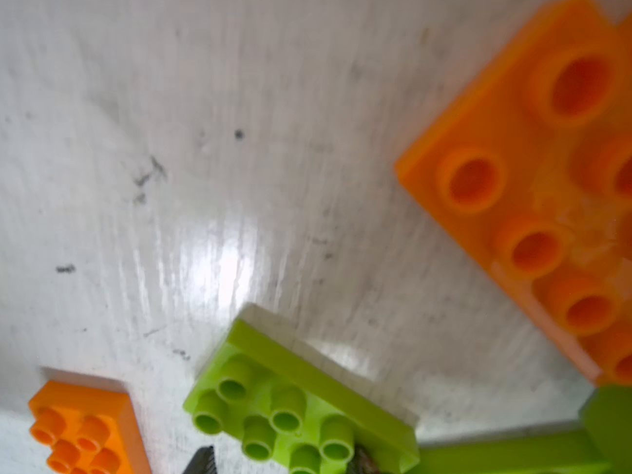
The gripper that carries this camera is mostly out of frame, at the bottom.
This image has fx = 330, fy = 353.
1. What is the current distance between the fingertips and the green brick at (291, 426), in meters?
0.016 meters
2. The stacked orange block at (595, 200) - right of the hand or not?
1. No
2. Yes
2. Yes
